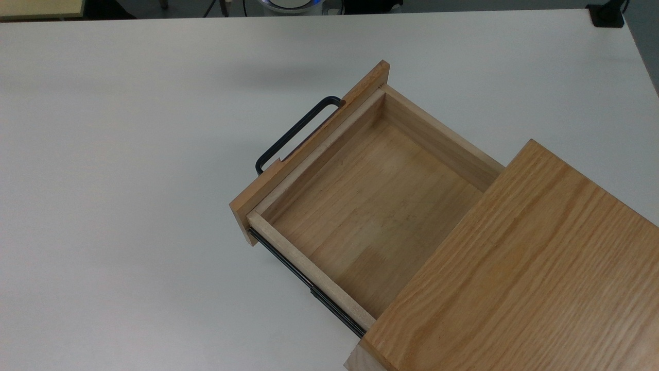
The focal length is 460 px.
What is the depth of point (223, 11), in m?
0.670
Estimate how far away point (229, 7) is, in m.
0.668
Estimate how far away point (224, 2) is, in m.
0.658
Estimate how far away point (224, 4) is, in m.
0.660
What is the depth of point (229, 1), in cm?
66.4
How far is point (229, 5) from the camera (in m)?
0.667
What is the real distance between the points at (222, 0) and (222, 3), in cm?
0.6
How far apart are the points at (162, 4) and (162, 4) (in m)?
0.001
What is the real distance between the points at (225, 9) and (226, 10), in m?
0.003
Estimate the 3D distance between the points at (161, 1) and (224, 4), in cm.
9.5
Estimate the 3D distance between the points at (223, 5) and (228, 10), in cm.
1.4
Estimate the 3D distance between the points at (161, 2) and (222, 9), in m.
0.092
